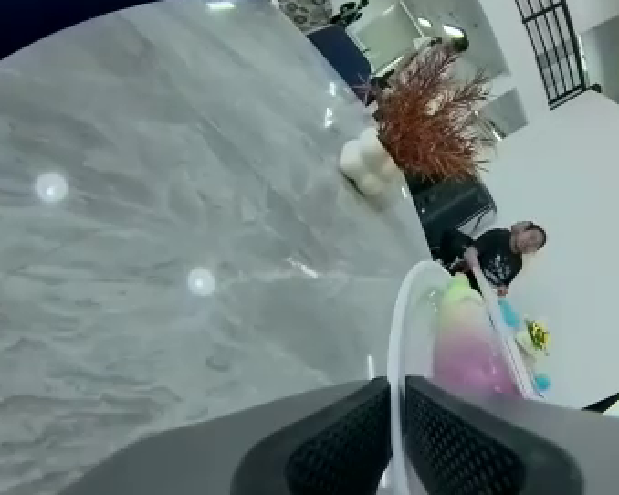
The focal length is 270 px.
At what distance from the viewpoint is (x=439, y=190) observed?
312.7 centimetres

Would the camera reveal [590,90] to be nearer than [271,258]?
No

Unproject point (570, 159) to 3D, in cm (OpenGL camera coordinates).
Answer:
(323.5, 117.0, -239.2)

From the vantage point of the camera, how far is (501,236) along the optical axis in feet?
5.728

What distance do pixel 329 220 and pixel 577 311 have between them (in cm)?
292.0

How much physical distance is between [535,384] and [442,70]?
1341mm

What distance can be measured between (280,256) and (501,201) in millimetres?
3696

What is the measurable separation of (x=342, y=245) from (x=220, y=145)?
0.176 meters

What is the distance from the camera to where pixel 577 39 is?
2.231 m

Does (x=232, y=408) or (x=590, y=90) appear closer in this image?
(x=232, y=408)

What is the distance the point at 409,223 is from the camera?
2.045ft

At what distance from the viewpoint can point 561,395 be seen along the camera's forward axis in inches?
63.32

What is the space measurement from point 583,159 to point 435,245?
90.45 inches

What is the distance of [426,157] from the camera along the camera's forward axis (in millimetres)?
369

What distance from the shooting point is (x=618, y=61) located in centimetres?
224.0

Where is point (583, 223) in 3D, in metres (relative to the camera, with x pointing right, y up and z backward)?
(2.891, 0.261, -2.014)

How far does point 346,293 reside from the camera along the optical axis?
0.295 m

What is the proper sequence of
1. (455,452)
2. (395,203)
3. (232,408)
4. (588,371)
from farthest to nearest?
(588,371) → (395,203) → (232,408) → (455,452)

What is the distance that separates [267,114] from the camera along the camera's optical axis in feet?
1.171

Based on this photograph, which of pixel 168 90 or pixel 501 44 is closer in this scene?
pixel 168 90

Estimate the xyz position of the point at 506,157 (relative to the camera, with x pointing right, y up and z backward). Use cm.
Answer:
(277.1, 134.1, -318.6)

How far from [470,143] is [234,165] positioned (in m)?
0.317

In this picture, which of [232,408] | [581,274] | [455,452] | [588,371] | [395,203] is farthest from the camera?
[581,274]
